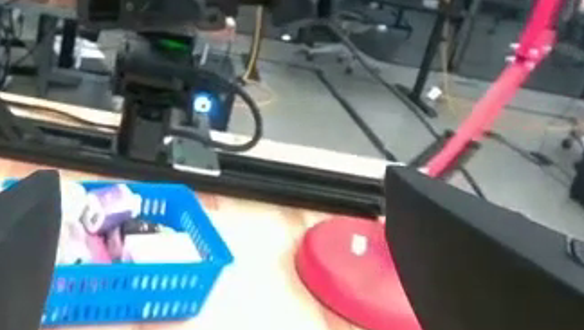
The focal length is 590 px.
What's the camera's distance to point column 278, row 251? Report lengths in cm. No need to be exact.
Somewhere near 56 cm.
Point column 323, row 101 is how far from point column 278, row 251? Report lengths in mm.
Close to 3504 mm.
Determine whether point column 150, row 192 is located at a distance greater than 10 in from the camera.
Yes
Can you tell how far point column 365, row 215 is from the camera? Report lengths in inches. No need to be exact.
It's about 26 in away.
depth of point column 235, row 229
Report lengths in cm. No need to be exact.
Point column 235, row 229 sits about 57 cm away.
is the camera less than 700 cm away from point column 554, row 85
Yes
